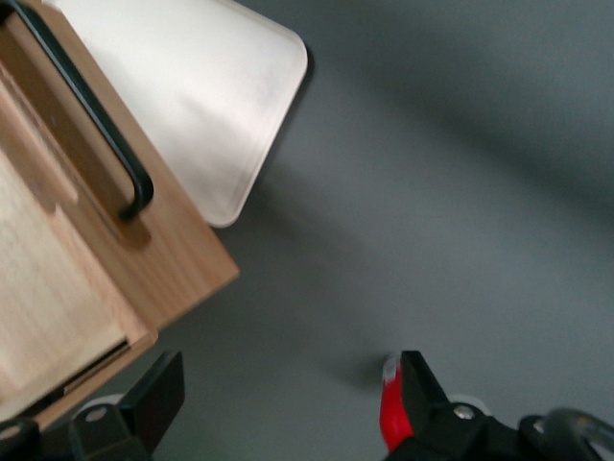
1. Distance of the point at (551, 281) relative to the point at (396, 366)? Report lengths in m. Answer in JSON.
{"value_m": 0.22}
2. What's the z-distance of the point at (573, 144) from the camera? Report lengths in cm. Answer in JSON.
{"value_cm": 42}
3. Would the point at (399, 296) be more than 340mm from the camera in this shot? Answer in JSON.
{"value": true}
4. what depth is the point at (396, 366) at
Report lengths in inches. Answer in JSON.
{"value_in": 19}
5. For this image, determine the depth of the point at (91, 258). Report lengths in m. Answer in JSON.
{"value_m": 0.22}
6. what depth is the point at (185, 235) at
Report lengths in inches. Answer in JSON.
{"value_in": 12}
